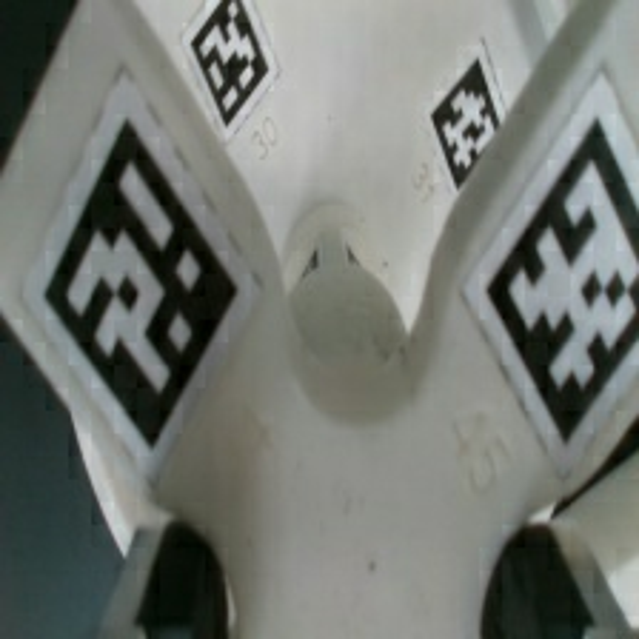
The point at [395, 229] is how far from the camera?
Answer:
around 17.5 cm
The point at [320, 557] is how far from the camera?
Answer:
around 7.3 cm
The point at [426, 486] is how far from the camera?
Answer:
around 7.0 cm
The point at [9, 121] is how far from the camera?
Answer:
around 16.5 cm
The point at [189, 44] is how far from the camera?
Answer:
around 16.0 cm
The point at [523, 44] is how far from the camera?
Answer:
around 16.1 cm
